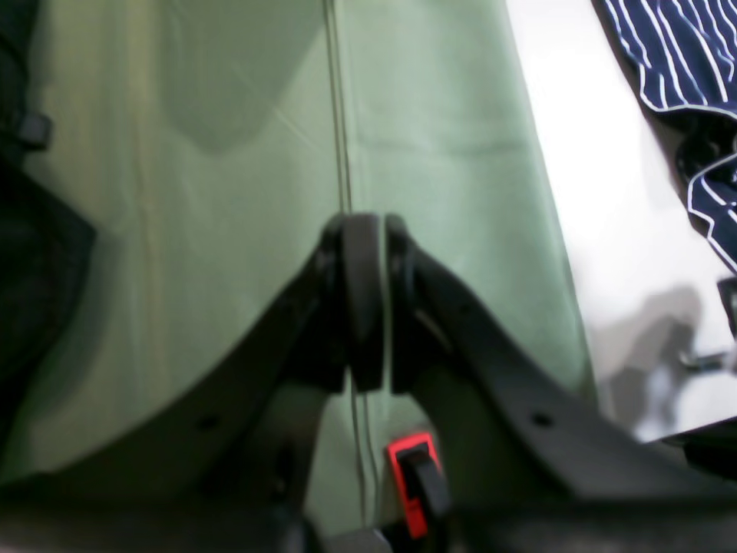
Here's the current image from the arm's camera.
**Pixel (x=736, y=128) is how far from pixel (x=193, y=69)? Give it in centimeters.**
48.6 cm.

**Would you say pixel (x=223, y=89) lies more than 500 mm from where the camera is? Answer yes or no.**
No.

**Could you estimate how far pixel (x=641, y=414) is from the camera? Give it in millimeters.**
309 mm.

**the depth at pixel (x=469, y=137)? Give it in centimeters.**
32.7 cm.

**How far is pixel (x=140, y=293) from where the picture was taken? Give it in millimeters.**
249 mm.

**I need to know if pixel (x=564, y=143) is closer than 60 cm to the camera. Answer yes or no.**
Yes.

